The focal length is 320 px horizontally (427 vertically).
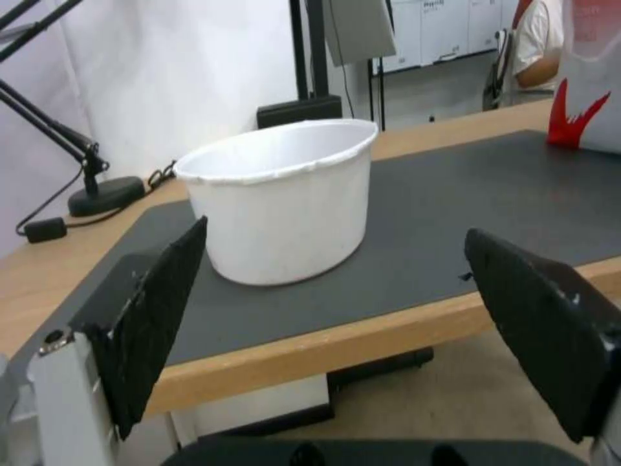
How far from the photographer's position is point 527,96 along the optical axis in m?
1.866

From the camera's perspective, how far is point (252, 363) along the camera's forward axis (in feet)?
0.820

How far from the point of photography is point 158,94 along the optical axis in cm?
78.4

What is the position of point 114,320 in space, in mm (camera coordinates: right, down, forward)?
(-46, 15, 74)

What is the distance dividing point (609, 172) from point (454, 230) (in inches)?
10.11

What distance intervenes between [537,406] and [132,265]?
136.2cm

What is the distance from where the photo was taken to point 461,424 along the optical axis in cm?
105.1

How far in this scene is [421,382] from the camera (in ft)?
3.947

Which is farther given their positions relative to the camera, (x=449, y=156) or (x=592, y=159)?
(x=449, y=156)

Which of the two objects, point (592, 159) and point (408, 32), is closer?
point (592, 159)

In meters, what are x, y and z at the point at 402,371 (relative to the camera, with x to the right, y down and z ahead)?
(0.375, 0.412, 1.263)

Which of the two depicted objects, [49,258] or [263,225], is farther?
[49,258]

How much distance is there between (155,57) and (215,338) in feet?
2.286

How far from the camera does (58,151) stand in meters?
0.754

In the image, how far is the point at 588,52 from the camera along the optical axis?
0.438 meters

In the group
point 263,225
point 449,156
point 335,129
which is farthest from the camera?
point 449,156

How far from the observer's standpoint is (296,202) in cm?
27.8

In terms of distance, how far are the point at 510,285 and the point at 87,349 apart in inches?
4.48

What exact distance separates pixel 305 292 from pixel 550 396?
231 mm

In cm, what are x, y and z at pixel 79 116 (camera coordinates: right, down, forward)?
(-55.2, -21.2, 74.3)

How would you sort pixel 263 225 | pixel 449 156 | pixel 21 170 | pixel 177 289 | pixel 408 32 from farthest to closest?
pixel 408 32 > pixel 21 170 > pixel 449 156 > pixel 263 225 > pixel 177 289

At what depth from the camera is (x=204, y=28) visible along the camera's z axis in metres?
0.763

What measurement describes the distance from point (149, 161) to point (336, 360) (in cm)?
75.0
